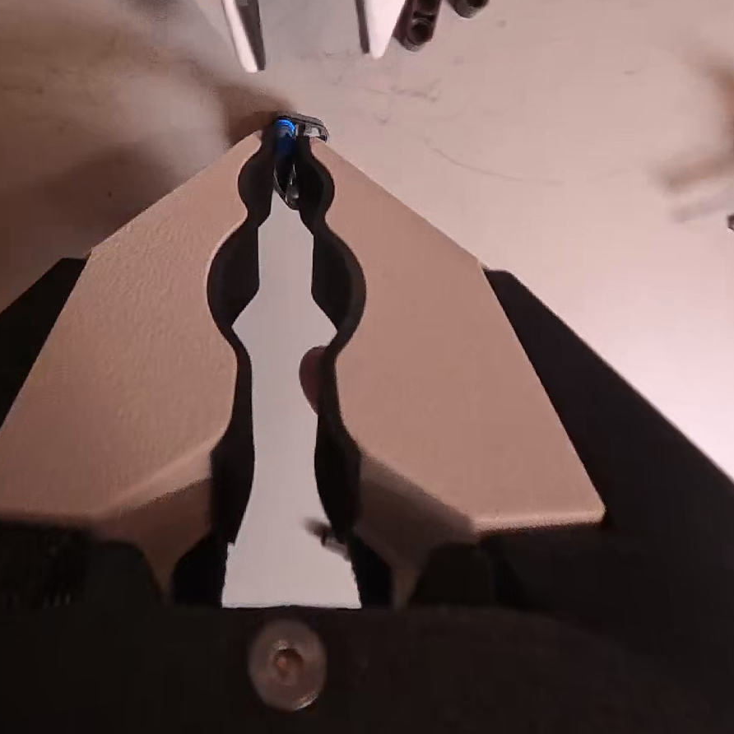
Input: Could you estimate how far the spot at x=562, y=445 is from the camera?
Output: The spot at x=562, y=445 sits about 0.078 m away.
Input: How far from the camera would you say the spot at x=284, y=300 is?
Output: Looks like 0.181 m.
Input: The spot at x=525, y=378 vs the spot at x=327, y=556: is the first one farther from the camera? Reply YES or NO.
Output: NO.
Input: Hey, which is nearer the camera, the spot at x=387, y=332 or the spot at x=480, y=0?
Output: The spot at x=387, y=332 is closer.
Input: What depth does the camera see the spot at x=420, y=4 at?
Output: The depth is 0.160 m.
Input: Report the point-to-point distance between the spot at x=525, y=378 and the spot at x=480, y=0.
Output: Looks like 0.124 m.
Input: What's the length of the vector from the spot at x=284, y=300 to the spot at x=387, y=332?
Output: About 0.099 m apart.
